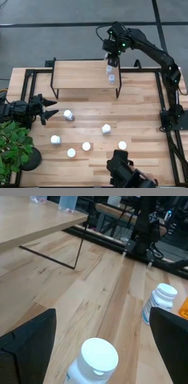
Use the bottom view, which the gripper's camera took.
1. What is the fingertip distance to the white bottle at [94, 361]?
Approximately 81 millimeters.
